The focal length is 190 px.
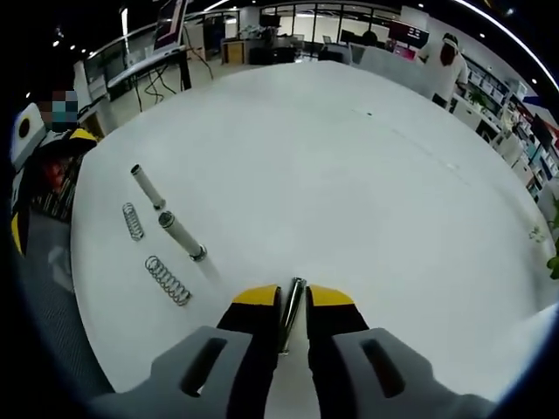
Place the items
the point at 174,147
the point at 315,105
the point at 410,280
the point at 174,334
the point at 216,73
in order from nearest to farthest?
the point at 174,334 < the point at 410,280 < the point at 174,147 < the point at 315,105 < the point at 216,73

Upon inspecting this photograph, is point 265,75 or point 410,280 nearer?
point 410,280

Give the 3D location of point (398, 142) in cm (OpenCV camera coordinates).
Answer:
(19.7, -11.2, 27.0)

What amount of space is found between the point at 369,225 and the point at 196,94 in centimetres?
51.8

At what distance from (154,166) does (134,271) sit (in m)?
0.157

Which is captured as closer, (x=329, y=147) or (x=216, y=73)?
(x=329, y=147)

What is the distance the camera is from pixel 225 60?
3.663 m

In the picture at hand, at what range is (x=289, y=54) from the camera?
12.037 ft

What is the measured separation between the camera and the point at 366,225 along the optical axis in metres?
0.167

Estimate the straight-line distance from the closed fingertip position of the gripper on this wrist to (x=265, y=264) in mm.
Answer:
31

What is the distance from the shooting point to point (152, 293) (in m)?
0.116

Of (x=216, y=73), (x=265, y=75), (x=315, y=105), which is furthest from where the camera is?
(x=216, y=73)

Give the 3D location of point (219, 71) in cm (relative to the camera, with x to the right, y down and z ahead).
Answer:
(-156.8, -314.4, 325.2)

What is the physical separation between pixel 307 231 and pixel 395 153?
0.204 m

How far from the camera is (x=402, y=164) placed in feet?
0.757

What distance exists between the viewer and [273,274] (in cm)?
13.7

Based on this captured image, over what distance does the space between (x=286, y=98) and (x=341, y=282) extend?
0.370 meters

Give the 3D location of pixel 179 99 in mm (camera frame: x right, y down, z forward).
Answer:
(-302, -301, 391)

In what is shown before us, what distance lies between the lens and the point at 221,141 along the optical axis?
24.5 centimetres

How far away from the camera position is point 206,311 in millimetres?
115

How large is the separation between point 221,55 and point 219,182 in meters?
5.555

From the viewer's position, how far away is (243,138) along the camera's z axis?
0.250 metres

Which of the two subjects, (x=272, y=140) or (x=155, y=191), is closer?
(x=155, y=191)

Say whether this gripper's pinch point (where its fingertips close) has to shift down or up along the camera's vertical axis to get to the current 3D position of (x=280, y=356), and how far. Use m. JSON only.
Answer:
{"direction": "down", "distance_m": 0.044}

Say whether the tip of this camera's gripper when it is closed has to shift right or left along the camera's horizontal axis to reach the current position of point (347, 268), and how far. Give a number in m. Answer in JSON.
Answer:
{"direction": "right", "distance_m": 0.046}

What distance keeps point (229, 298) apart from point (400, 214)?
18.6 cm

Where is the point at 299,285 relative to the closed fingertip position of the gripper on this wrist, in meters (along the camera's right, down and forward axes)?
(0.005, -0.003, 0.001)
